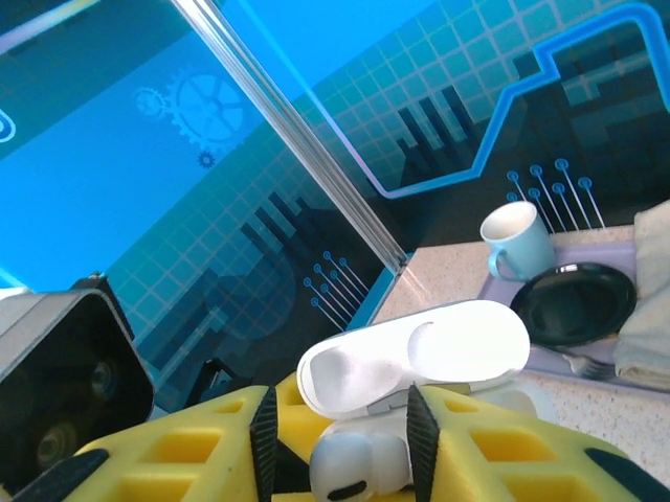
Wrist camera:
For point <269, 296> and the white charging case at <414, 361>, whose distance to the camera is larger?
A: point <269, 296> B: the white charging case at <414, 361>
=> A: point <269, 296>
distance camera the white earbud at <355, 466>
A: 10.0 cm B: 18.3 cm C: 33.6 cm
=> A: 10.0 cm
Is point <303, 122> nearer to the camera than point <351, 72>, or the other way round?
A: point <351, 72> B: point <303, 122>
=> A: point <351, 72>
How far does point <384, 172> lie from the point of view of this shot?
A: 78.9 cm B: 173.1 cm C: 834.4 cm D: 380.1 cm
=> A: 78.9 cm
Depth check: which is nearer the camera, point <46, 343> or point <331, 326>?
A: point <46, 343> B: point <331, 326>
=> A: point <46, 343>
